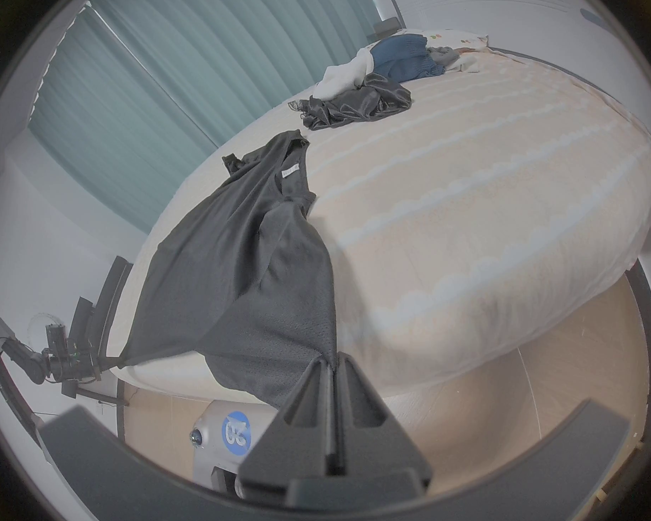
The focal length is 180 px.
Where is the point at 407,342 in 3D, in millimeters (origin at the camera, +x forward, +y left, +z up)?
(109, -54, -54)

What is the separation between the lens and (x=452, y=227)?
4.85 inches

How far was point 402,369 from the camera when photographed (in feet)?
0.364

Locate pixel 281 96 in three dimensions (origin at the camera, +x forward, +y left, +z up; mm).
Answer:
(1144, 351, 1304)

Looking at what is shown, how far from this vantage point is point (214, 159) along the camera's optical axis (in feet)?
2.867

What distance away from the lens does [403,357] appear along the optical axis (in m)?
0.109

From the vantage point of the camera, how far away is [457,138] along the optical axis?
0.164 m

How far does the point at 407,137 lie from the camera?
0.203 m

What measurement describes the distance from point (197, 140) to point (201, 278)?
69.87 inches

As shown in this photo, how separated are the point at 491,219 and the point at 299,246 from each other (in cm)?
16.0

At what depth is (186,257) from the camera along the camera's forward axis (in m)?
0.289

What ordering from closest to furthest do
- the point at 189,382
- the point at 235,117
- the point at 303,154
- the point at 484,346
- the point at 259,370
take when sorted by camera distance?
the point at 484,346
the point at 259,370
the point at 189,382
the point at 303,154
the point at 235,117

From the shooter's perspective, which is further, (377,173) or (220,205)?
(220,205)

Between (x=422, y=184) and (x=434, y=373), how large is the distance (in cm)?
16.2

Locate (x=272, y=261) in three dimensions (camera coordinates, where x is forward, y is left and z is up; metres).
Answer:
(0.173, 0.051, -0.001)

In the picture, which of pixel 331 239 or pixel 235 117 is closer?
pixel 331 239

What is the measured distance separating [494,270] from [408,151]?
0.163m

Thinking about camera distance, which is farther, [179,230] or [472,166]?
[179,230]

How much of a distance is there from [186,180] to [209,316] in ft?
4.957

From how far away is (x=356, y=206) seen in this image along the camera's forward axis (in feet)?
0.588

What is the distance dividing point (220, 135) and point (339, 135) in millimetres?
1632

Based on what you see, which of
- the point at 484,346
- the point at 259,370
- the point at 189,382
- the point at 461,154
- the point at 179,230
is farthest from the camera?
the point at 179,230

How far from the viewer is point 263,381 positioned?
122 mm
